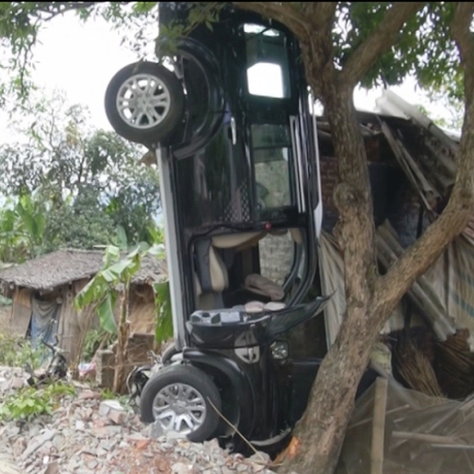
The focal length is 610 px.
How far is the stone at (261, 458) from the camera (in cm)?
559.0
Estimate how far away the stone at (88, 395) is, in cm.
734.0
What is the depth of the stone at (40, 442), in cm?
595.3
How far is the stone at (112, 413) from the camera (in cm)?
643.0
